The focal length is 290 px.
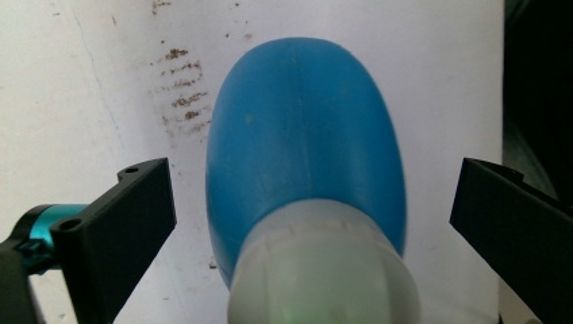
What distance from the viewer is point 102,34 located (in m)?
0.208

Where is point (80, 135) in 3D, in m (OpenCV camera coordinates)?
(-0.161, -0.021, 0.228)

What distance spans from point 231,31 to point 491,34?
0.621ft

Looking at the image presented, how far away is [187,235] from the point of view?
0.830 ft

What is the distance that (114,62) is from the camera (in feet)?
0.700

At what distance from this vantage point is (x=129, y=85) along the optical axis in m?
0.218

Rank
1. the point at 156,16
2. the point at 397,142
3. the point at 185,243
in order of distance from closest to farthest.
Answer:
the point at 156,16 → the point at 397,142 → the point at 185,243

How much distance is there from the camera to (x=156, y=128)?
8.95 inches

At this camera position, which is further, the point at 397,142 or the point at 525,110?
the point at 525,110

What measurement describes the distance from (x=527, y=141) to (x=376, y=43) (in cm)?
25.4

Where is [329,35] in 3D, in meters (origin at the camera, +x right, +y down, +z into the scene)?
(0.031, -0.091, 0.211)

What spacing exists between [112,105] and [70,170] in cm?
6.7

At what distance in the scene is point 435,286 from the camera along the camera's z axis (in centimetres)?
27.4

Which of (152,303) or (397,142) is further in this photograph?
(152,303)

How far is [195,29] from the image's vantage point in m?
0.208

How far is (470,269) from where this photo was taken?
0.883ft

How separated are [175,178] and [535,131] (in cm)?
38.2
